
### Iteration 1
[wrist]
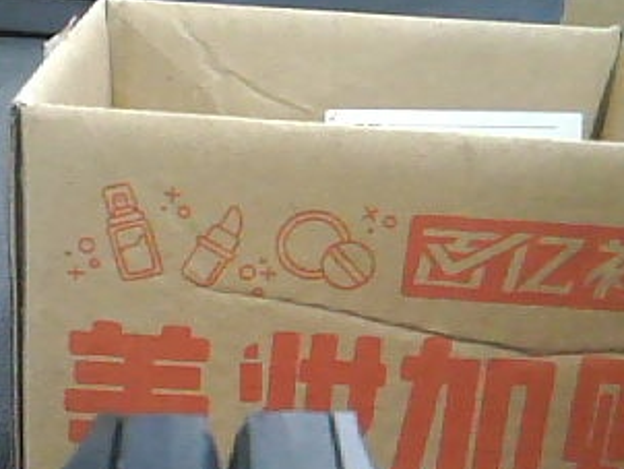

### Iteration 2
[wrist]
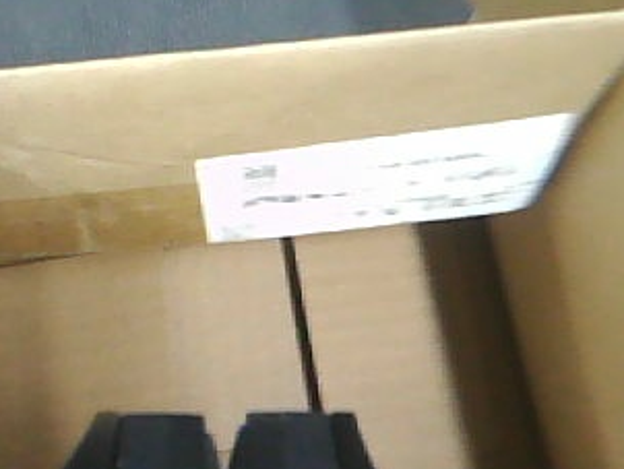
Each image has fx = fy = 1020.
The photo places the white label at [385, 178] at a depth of 29.5 cm.
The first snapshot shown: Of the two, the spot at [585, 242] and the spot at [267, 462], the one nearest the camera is the spot at [267, 462].
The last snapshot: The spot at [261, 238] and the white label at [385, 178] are 6.6 cm apart.
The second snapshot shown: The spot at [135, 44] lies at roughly 40.8 cm from the camera.
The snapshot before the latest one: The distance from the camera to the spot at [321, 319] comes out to 27.2 cm.
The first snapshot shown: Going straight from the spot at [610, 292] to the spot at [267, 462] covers 20.0 cm.
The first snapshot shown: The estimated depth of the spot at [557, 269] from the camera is 27.1 cm.
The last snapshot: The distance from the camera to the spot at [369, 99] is 25.0 cm.
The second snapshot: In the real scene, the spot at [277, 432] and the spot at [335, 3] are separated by 34.6 cm, point to point.
